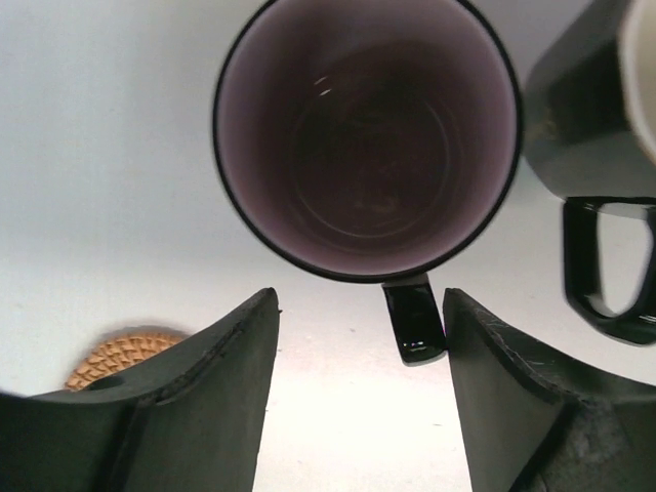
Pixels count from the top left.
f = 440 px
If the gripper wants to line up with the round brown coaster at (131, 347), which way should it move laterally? Left.
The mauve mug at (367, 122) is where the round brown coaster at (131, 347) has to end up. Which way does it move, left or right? Right.
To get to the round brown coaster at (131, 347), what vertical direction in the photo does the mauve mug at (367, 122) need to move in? Down.
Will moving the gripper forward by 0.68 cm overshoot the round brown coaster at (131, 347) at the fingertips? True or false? False.
